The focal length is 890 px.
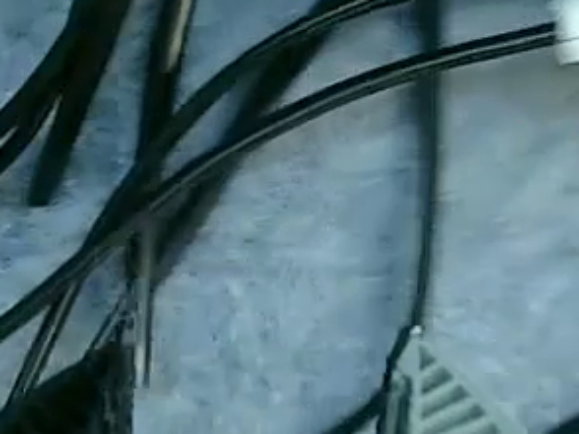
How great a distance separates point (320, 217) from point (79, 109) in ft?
0.179

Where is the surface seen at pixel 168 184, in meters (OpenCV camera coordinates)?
(-0.025, -0.007, 0.182)

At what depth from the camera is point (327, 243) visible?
0.626 feet

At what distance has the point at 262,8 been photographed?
17.4cm

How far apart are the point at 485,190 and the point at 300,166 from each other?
3.7cm

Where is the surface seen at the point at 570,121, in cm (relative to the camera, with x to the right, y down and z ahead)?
(5.4, -1.8, 18.3)

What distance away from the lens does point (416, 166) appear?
0.605ft

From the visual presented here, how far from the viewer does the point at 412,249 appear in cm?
19.1

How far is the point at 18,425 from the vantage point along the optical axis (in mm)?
109

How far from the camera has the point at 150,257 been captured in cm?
19.0

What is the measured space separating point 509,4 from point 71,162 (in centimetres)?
9.1

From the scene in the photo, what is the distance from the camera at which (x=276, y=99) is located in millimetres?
181

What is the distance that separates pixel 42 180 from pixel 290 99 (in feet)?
0.176

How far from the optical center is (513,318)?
0.197 meters

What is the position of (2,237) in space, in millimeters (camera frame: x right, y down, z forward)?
(-61, 4, 184)

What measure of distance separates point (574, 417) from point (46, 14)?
14.3cm

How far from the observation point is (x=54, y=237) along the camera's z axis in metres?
0.185
